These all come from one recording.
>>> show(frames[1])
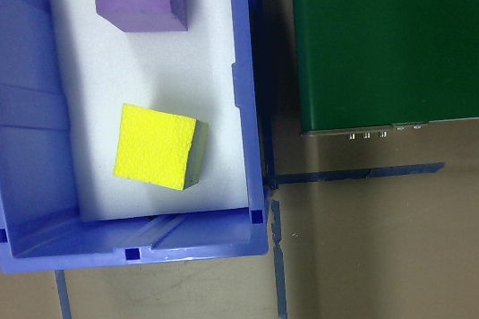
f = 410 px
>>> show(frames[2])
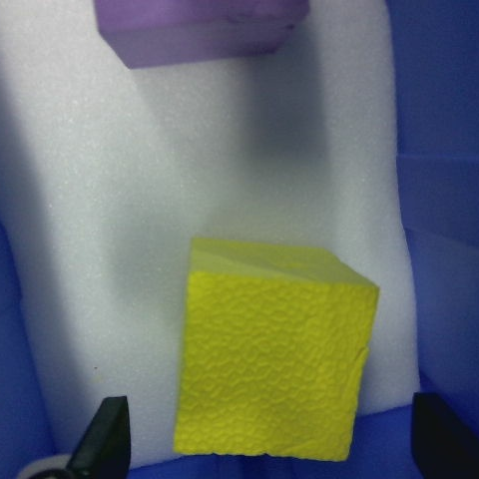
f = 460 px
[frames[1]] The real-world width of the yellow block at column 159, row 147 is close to 5.9 cm.
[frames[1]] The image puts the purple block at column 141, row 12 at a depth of 33.0 cm.
